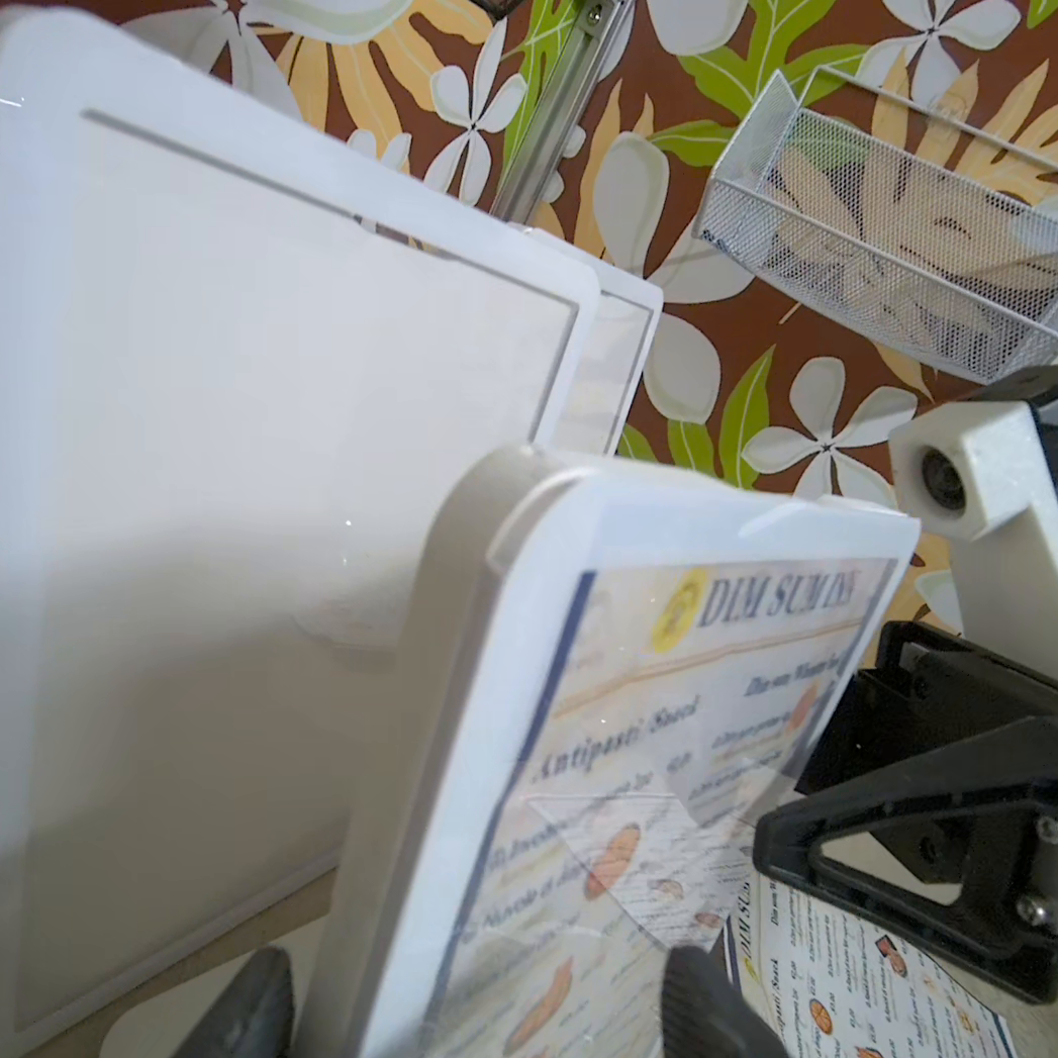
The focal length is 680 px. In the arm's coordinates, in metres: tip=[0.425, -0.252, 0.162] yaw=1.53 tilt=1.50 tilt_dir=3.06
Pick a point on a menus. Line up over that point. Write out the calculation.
Menus: at (900, 1046)
Going straight down, the gripper lands at: (489, 983)
Error right in the image ≈ 0.316 m
Error up in the image ≈ 0.133 m, after correcting for the viewing angle (in raw pixels, the point is below the landing spot)
Image right, in the arm's axes = (cos(yaw), sin(yaw)) = (cos(1.53), sin(1.53)) = (0.041, 0.999)
Image up, in the arm's axes = (-sin(yaw), cos(yaw)) = (-0.999, 0.041)
Move = error right × image right + error up × image up = 0.316 × (0.041, 0.999) + 0.133 × (-0.999, 0.041) = (-0.120, 0.321) m
Goal = tip + move = (0.425, -0.252) + (-0.120, 0.321) = (0.305, 0.069) m
Distance to move = √((-0.120)² + 0.321²) = 0.343 m
Lined up before the move (within 0.02 m)? 0.343 ≥ 0.02, so no
